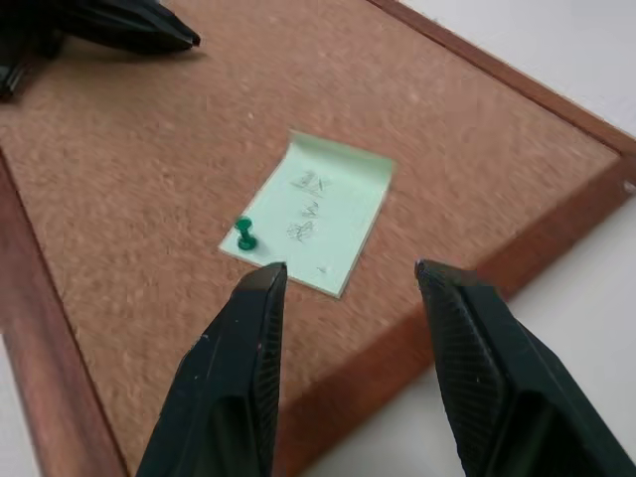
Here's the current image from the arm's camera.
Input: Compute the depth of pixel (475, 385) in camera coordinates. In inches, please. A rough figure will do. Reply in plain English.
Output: From the viewpoint of this photo, pixel (475, 385) is 3 inches away.
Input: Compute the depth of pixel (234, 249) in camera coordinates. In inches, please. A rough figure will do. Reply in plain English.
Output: From the viewpoint of this photo, pixel (234, 249) is 6 inches away.
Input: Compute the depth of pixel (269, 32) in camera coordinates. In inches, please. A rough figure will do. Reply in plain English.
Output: From the viewpoint of this photo, pixel (269, 32) is 10 inches away.
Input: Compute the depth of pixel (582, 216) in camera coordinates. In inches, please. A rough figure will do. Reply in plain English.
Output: From the viewpoint of this photo, pixel (582, 216) is 7 inches away.
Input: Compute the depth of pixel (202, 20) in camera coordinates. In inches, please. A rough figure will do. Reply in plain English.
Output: From the viewpoint of this photo, pixel (202, 20) is 10 inches away.
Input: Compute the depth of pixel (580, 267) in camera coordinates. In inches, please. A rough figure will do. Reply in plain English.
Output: From the viewpoint of this photo, pixel (580, 267) is 7 inches away.
